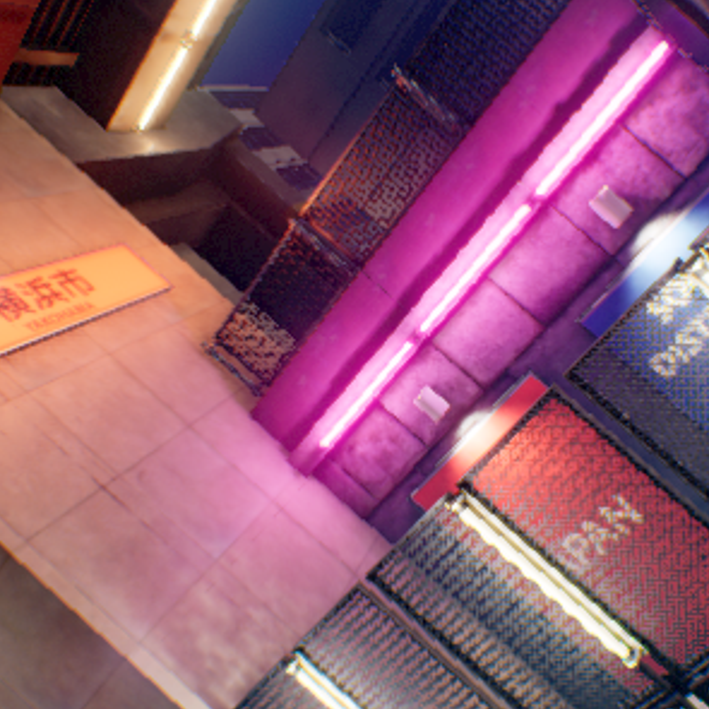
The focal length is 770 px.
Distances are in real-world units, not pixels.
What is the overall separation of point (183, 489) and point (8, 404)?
2239mm

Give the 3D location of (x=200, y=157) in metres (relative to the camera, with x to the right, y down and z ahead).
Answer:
(-3.66, -4.82, 18.91)

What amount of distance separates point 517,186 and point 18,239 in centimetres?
724

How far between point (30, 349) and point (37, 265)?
1.81m

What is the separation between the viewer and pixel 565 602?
19.7 ft

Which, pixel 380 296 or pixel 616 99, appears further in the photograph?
pixel 380 296

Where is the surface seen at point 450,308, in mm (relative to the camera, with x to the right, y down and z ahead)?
(1267, -604, 9801)

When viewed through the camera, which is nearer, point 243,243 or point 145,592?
point 145,592

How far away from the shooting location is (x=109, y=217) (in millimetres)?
13354

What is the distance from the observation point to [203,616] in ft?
28.3

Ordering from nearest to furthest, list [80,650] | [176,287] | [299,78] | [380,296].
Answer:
[80,650] < [380,296] < [176,287] < [299,78]

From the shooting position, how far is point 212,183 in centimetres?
2115

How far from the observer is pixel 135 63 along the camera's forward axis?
1574 centimetres

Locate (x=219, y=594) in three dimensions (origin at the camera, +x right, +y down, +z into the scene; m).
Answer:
(-1.49, 2.71, 8.96)

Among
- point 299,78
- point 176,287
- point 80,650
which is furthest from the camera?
point 299,78

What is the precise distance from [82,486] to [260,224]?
43.1 ft

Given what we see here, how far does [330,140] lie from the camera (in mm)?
31442

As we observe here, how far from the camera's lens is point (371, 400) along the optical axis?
34.8 feet

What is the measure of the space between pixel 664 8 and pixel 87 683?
28.3ft

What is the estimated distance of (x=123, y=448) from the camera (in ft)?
32.0

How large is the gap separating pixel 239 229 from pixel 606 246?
13622 millimetres

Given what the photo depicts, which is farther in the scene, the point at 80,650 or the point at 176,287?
the point at 176,287

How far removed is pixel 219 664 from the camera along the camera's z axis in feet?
27.3
